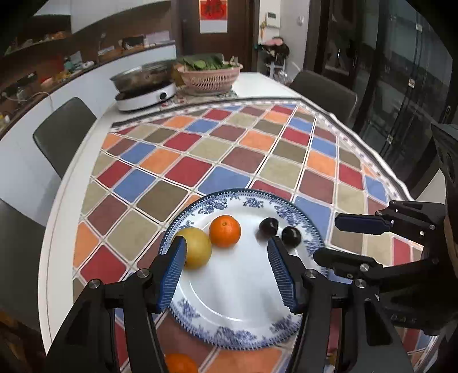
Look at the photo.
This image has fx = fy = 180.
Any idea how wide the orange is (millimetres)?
40 mm or so.
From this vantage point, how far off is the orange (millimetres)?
About 205 mm from the camera.
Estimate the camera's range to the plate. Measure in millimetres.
166 mm or so.
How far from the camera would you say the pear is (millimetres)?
It's about 180 mm away.
